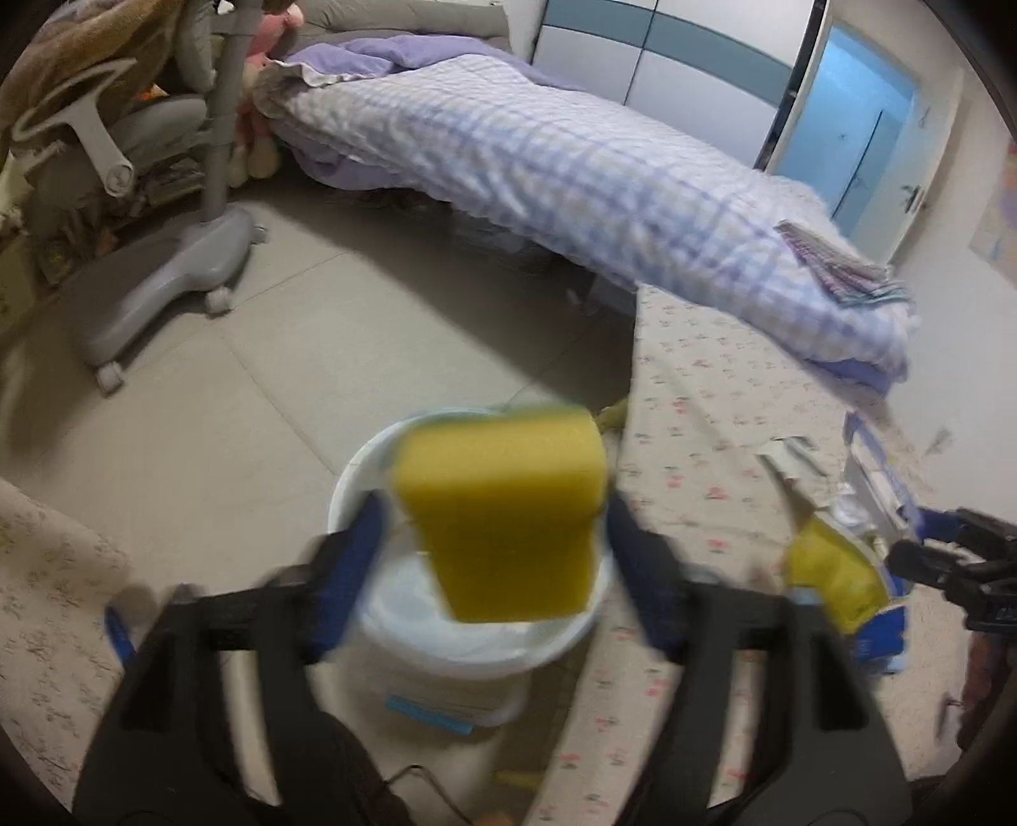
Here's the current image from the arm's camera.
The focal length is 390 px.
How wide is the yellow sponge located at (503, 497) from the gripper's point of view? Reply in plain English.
The real-world width of the yellow sponge located at (503, 497) is close to 0.051 m.
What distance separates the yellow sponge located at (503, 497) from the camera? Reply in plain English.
The yellow sponge located at (503, 497) has a depth from the camera of 0.096 m.
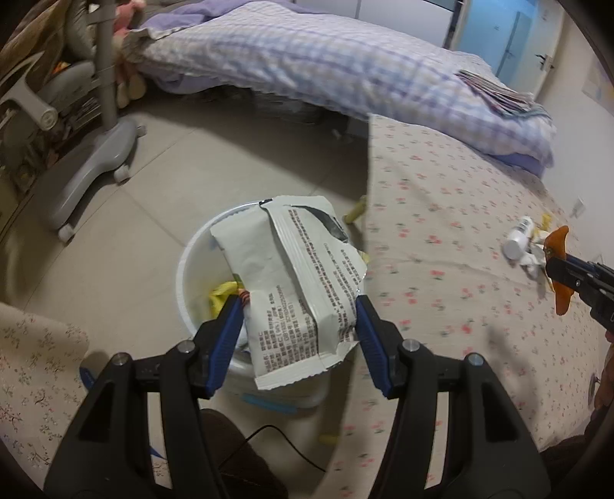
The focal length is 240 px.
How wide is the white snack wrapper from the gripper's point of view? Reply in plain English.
The real-world width of the white snack wrapper is close to 0.066 m.
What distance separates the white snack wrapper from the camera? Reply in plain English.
The white snack wrapper has a depth from the camera of 0.112 m.
